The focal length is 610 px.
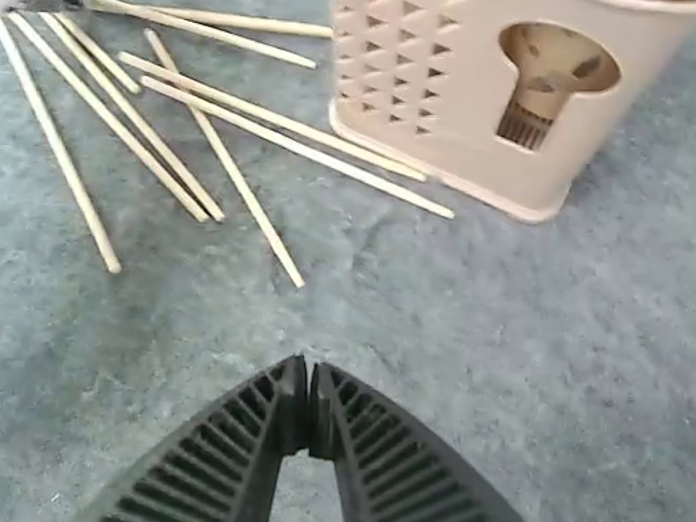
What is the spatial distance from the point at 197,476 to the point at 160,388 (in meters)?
0.224

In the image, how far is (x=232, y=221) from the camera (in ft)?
1.117

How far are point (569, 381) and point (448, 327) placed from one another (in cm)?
6.5

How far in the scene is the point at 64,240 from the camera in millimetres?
335

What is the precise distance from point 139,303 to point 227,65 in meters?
0.159

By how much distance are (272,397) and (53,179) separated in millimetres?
287

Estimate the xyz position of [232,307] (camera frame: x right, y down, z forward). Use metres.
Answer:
(-0.061, 0.024, 0.322)

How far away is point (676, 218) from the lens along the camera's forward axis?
0.346 m

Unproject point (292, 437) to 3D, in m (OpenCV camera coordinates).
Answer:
(-0.011, 0.035, 0.120)

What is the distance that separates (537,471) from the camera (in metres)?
0.294

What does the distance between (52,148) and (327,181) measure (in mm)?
162

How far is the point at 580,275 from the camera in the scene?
332 millimetres

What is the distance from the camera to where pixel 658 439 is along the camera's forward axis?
0.987 feet

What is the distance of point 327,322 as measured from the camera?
319 mm

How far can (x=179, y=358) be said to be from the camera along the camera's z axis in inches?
12.26

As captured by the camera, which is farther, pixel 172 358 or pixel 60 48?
pixel 60 48

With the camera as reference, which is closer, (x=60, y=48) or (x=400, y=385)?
(x=400, y=385)

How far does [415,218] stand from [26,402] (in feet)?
0.727

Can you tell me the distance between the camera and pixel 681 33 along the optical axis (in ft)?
0.694

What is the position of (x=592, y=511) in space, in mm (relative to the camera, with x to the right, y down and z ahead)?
(114, 117, 288)

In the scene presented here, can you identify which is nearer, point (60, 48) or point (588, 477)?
point (588, 477)
